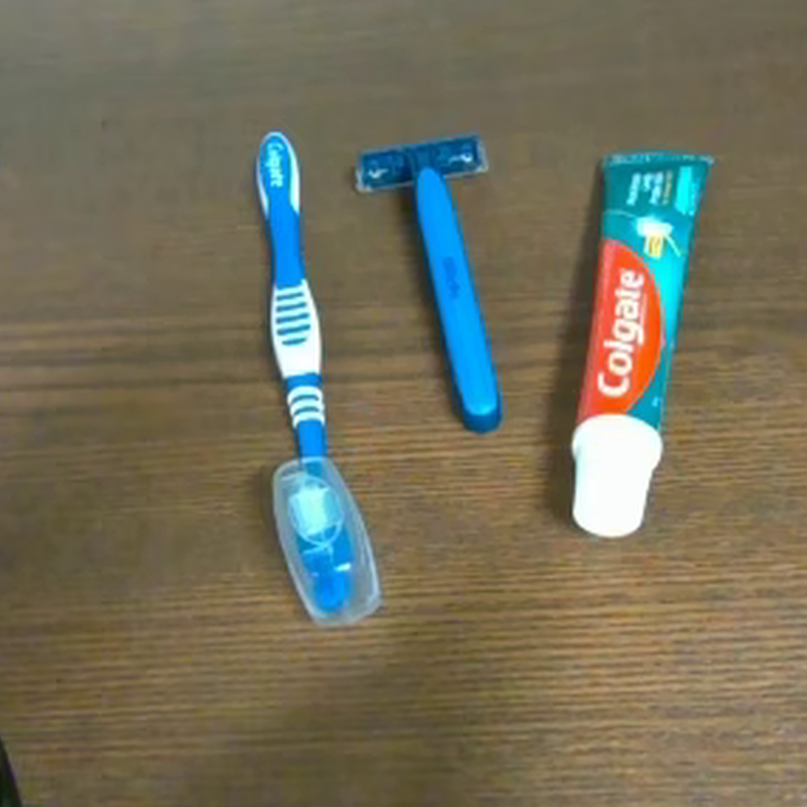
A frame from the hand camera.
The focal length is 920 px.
- How wide does the tube at (653, 179) measure, in m? No need to be exact.
= 0.02
- Along the viewing direction, how far away is the tube at (653, 179), in m? No need to be exact.
= 0.28
- Can you tell how far the blue razor at (452, 156) is from the camera, in m? No need to be exact.
= 0.30
